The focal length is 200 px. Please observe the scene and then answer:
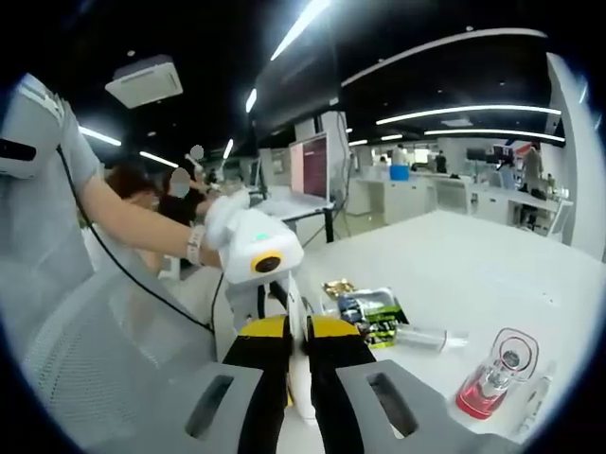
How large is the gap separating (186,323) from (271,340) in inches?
10.82

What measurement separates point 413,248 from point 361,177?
324.2 centimetres

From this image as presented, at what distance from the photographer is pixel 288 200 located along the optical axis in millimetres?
808

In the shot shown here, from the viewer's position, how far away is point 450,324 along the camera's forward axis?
9.65 inches

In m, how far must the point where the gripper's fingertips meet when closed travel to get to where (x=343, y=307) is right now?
0.26

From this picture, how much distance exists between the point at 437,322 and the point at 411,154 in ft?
17.61

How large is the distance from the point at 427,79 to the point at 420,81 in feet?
0.51

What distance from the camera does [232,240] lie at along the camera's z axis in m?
0.15

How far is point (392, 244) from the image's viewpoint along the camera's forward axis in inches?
24.47

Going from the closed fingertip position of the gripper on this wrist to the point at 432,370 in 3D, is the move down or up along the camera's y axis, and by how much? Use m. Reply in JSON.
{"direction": "down", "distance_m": 0.140}

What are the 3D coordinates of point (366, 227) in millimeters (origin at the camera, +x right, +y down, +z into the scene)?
(1079, -11, 3114)

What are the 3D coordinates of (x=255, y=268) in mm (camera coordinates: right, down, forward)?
(-36, 33, 159)

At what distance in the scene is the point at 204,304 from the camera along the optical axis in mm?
406

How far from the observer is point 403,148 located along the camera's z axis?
4464mm

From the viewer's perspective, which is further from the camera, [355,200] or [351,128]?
[351,128]

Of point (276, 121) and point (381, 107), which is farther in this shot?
point (381, 107)

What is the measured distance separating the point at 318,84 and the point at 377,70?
3378 mm

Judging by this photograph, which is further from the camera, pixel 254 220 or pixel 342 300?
pixel 342 300

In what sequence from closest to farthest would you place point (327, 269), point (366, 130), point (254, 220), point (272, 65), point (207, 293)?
point (254, 220) → point (207, 293) → point (327, 269) → point (272, 65) → point (366, 130)

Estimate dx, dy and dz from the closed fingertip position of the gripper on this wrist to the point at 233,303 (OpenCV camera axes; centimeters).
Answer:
(-7.7, 1.9, 5.5)

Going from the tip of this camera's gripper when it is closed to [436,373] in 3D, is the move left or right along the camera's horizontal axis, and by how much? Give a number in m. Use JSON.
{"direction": "right", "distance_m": 0.174}

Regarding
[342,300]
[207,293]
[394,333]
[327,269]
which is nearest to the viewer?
[394,333]

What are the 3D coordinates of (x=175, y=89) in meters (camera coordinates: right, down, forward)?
(-1.811, -2.032, 1.992)

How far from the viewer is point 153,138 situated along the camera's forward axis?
3.51 meters

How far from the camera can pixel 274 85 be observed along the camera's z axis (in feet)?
2.20

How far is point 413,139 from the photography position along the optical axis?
14.066 ft

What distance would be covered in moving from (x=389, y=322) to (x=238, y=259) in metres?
0.28
